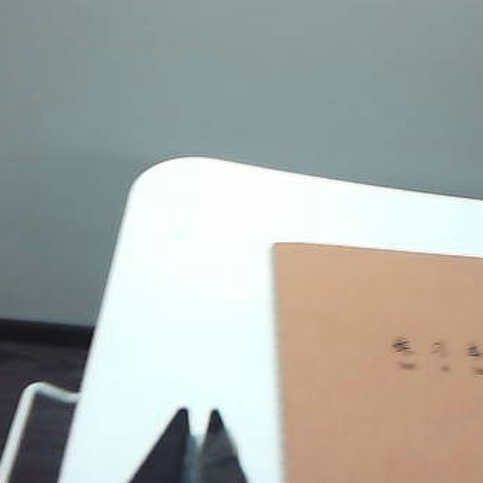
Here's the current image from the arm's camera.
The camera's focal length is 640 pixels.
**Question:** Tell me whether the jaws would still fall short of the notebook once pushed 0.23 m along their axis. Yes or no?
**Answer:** No

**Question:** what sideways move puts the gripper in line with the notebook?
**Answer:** That's 0.104 m right.

